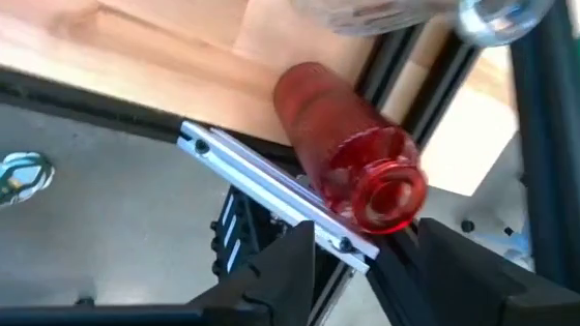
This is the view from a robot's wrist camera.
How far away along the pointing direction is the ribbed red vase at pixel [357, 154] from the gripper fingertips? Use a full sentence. Along where the gripper points, the separation between its tips and the ribbed red vase at pixel [357, 154] is 0.043 m.
